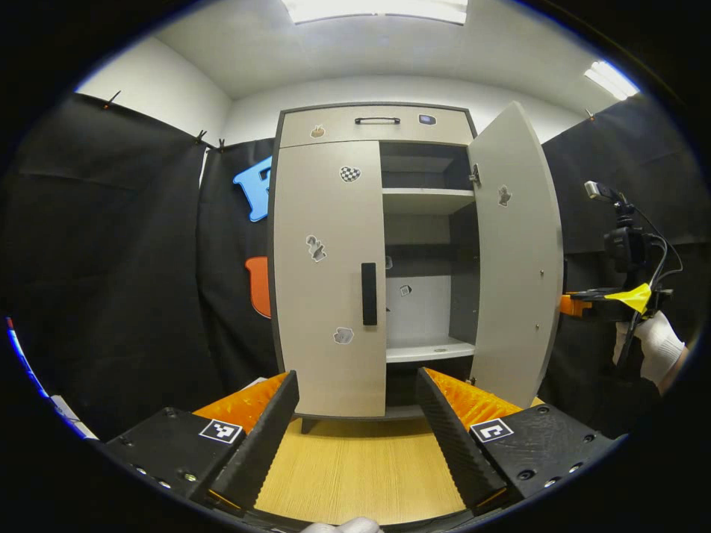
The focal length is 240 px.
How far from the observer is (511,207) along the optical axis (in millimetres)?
344

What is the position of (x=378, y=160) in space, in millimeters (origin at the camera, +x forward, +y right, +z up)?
(494, 50, 273)

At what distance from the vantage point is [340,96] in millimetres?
1300

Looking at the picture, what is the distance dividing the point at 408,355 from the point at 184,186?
117.8 cm

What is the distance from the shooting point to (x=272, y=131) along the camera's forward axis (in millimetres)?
1192

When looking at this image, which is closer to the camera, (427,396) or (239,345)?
(427,396)

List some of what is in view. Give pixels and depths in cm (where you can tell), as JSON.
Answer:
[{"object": "shelves", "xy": [426, 200], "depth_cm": 56.4}, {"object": "wooden floor", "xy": [358, 469]}]

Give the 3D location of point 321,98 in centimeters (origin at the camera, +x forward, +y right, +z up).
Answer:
(131.0, -25.9, 138.4)

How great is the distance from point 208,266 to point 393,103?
1.053 meters

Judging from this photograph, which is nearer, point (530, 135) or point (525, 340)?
point (530, 135)

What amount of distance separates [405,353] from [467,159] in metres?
0.586

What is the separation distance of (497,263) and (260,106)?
1.965 metres

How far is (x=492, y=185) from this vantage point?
0.396 m

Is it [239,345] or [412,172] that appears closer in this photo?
[412,172]

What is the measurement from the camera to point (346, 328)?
49.7cm

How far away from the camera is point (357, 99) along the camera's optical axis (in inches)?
50.61

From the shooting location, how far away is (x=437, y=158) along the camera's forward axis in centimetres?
58.2

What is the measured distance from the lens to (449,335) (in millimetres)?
772
